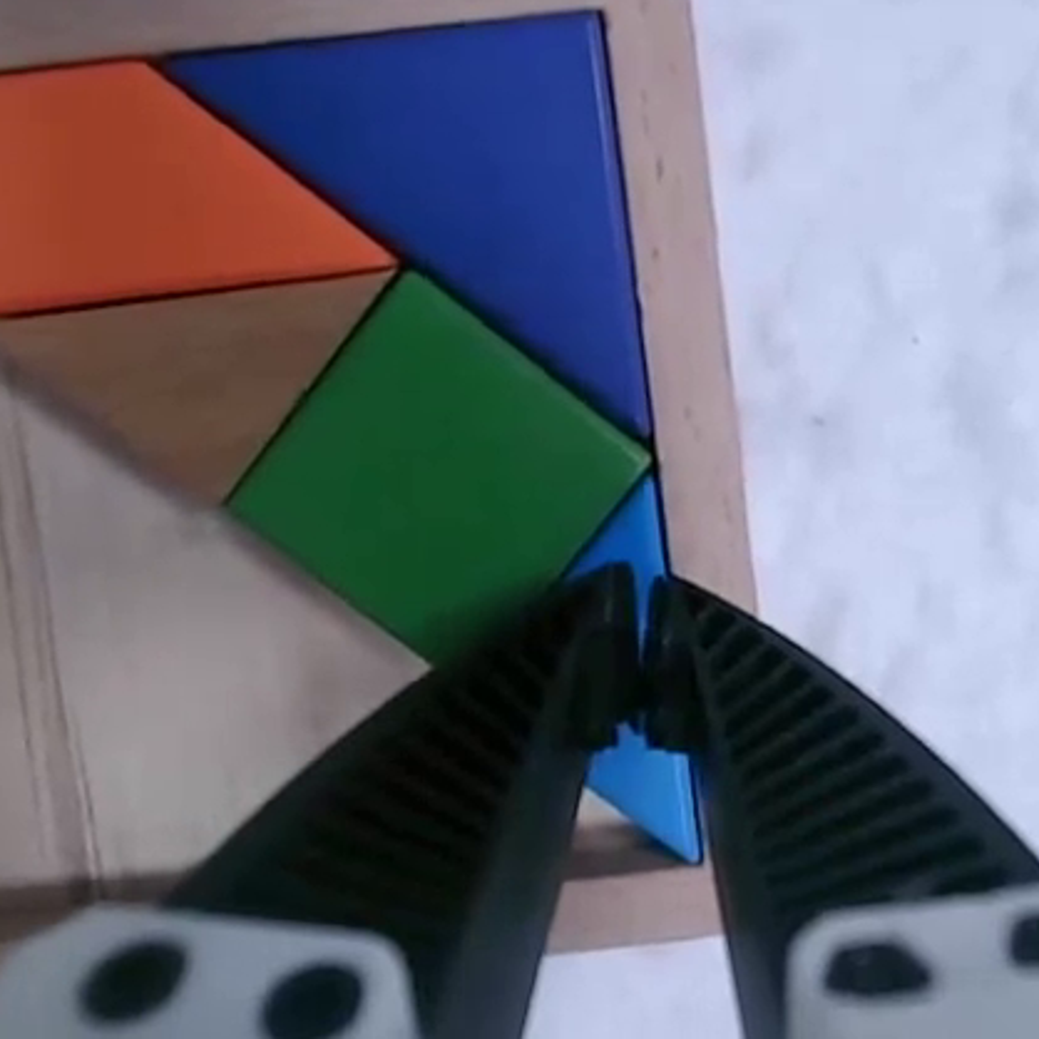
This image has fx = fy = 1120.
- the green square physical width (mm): 36
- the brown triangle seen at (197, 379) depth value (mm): 131
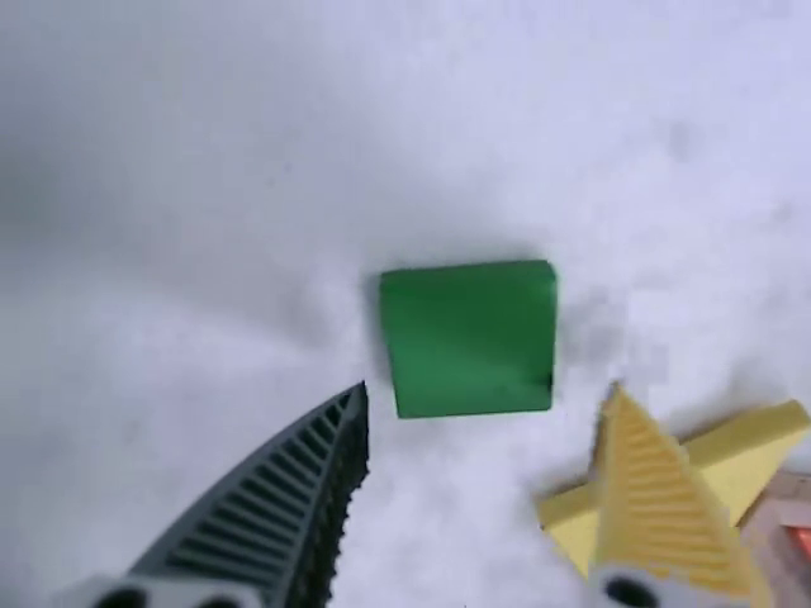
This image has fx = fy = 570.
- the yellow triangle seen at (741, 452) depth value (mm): 136
